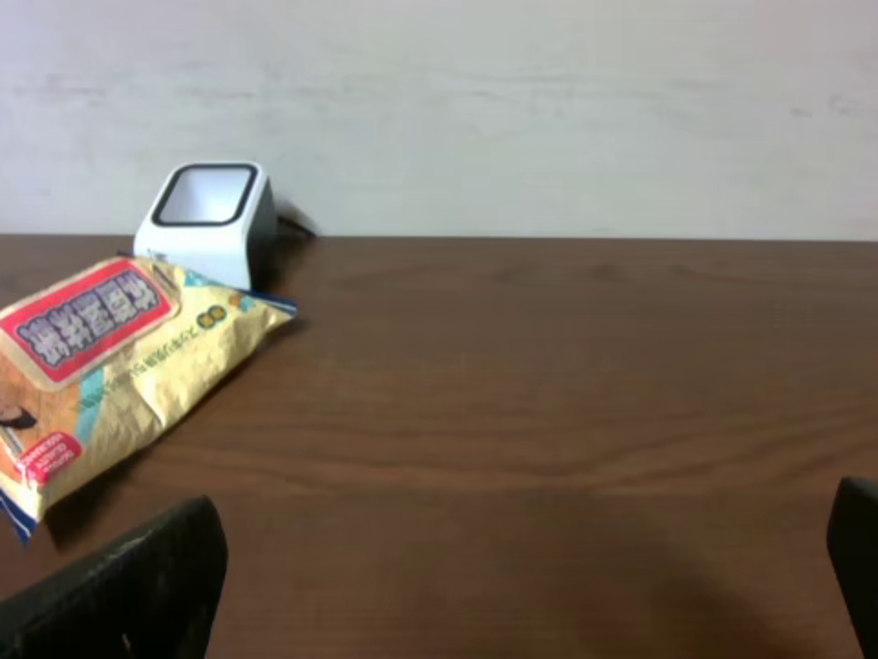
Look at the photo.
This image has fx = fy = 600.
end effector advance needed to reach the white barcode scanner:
14.5 in
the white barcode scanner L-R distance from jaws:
left: 9.2 in
